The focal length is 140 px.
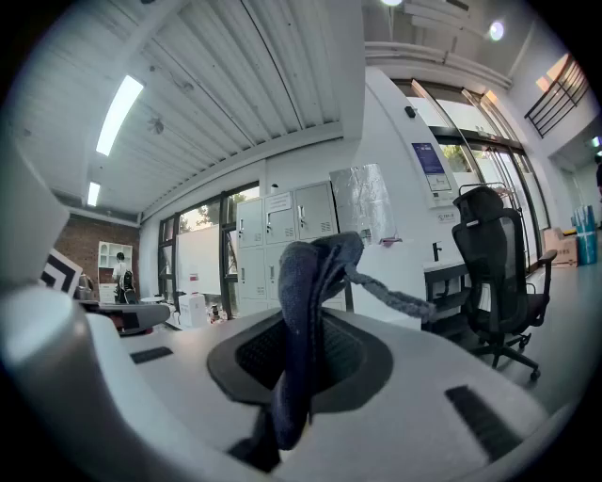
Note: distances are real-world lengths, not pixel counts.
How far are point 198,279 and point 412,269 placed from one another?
2492mm

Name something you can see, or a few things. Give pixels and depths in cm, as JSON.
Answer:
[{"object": "dark blue-grey cloth", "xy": [307, 311], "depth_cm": 8.4}]

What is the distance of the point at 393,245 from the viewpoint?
84.2cm

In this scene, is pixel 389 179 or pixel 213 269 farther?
pixel 213 269

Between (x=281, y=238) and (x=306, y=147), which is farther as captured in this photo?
(x=306, y=147)

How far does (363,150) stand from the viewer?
152.4 centimetres

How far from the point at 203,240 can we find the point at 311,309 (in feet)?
9.710

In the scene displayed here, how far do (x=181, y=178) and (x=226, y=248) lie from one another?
1738mm

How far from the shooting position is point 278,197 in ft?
3.915

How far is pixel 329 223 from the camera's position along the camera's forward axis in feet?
3.410

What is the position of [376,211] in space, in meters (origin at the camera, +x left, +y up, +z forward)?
(-0.577, 0.197, 1.014)

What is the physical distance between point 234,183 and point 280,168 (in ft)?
3.106

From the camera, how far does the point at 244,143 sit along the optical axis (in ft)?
5.833

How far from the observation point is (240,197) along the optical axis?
90.62 inches

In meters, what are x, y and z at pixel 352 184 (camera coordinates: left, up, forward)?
(-0.414, 0.436, 1.097)

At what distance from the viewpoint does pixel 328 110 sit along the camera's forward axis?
4.577ft

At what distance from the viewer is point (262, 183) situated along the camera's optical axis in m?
1.834

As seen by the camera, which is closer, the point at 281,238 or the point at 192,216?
the point at 281,238
